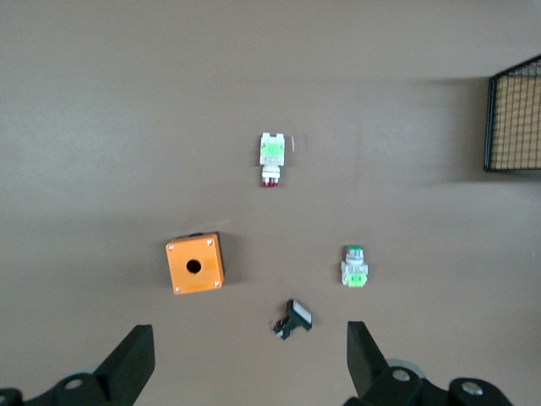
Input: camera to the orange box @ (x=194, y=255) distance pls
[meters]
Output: The depth is 0.478 meters.
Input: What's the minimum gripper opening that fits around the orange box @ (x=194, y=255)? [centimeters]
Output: I'd put it at 7.7 centimeters.
